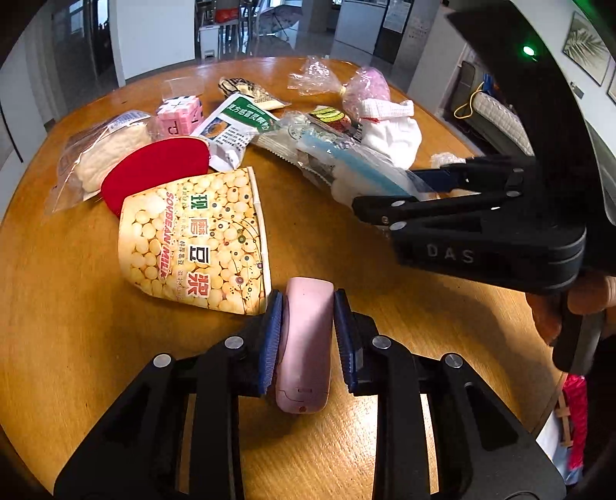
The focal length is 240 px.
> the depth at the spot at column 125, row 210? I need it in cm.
10.5 cm
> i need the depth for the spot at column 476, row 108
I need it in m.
1.169 m
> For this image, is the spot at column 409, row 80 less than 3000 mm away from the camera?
yes
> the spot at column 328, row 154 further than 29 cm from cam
no
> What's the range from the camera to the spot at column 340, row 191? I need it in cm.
15.4 cm
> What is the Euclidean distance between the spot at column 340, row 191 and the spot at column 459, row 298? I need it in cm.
11.9 cm
